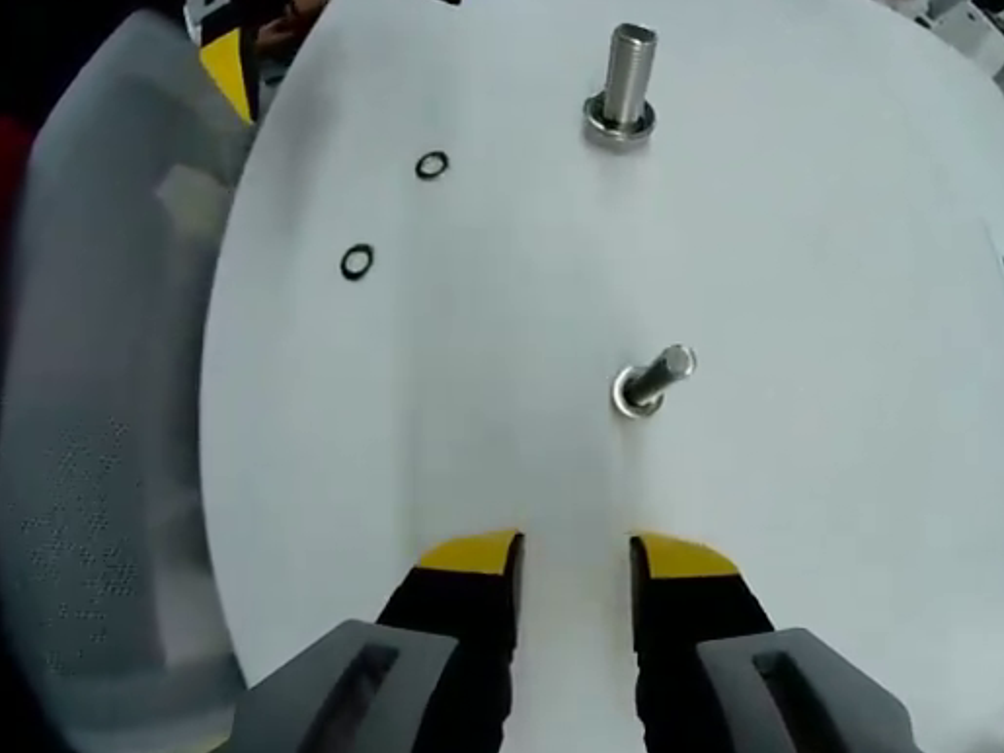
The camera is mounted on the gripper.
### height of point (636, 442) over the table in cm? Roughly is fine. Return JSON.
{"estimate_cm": 0}

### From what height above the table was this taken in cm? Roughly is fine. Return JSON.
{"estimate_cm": 16}

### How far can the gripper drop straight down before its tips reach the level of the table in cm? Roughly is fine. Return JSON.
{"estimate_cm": 2}

